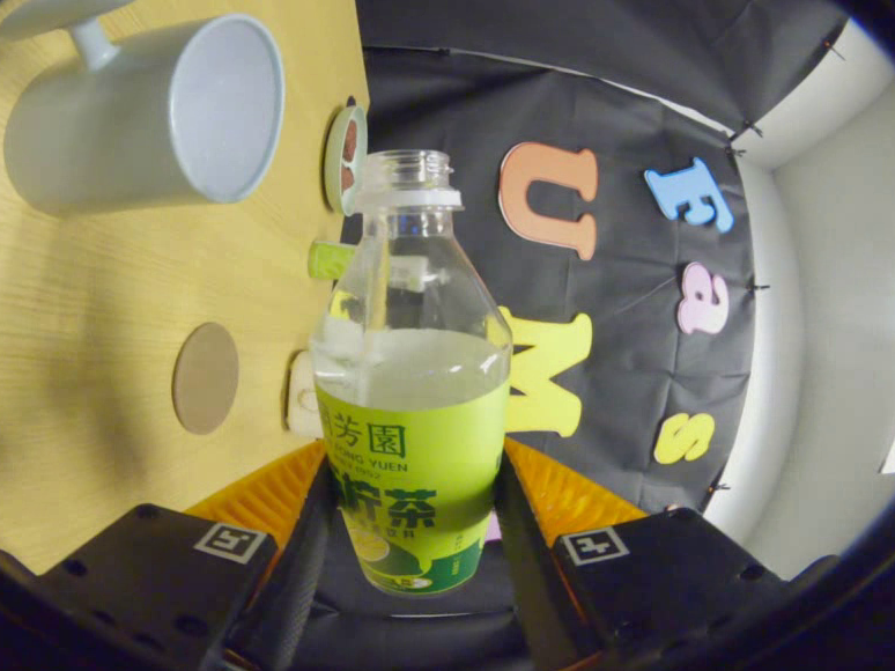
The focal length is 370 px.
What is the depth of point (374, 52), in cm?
75.3
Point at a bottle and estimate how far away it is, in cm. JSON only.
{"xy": [413, 337], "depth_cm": 9.6}
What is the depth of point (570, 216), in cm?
83.4
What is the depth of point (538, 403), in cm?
80.7
